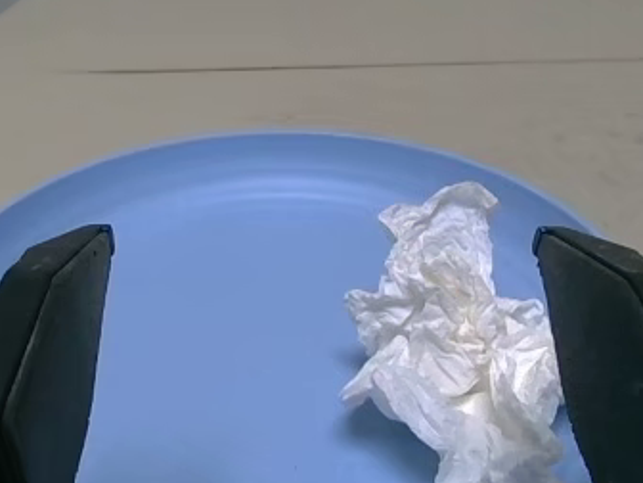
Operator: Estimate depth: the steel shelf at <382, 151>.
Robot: No steel shelf in view
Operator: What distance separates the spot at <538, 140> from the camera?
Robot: Approx. 357 millimetres
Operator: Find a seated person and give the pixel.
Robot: Can't see any seated person
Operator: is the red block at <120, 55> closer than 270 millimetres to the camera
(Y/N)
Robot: Can't see any red block
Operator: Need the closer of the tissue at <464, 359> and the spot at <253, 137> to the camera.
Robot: The tissue at <464, 359>
